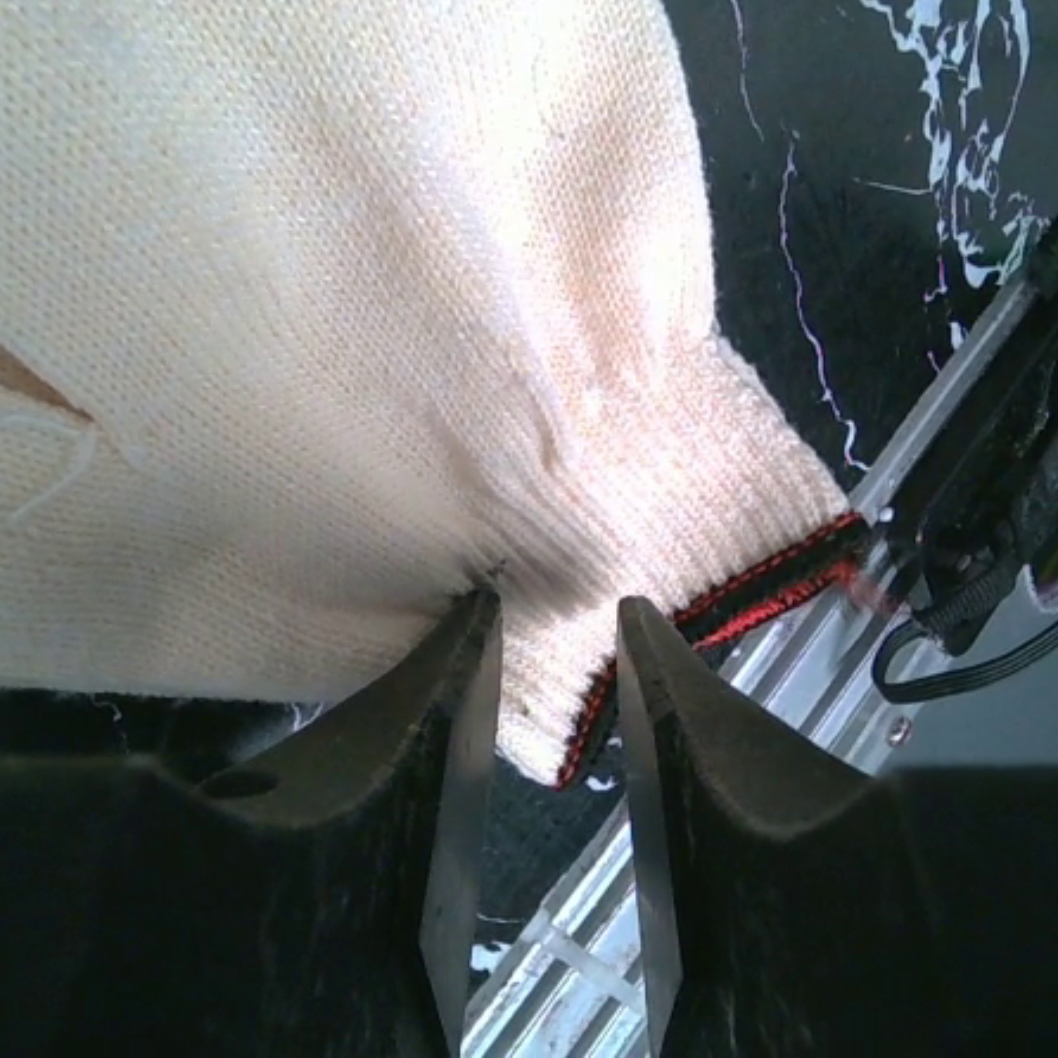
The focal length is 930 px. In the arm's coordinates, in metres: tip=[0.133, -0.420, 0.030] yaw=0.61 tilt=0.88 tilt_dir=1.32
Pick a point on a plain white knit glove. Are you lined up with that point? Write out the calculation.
Plain white knit glove: at (276, 250)
Spot straight below the gripper: (556, 613)
Gap right in the image ≈ -0.040 m
Gap up in the image ≈ 0.058 m
Image right, in the arm's axes = (cos(yaw), sin(yaw)) = (cos(0.61), sin(0.61)) = (0.820, 0.573)
Image up, in the arm's axes = (-sin(yaw), cos(yaw)) = (-0.573, 0.820)
Move = gap right * image right + gap up * image up = -0.040 * (0.820, 0.573) + 0.058 * (-0.573, 0.820) = (-0.066, 0.025) m
New position = tip + move = (0.133, -0.420) + (-0.066, 0.025) = (0.067, -0.395) m
Length of the move = sqrt((-0.066)^2 + 0.025^2) = 0.071 m
Lined up (within 0.02 m)? 0.071 >= 0.02, so no
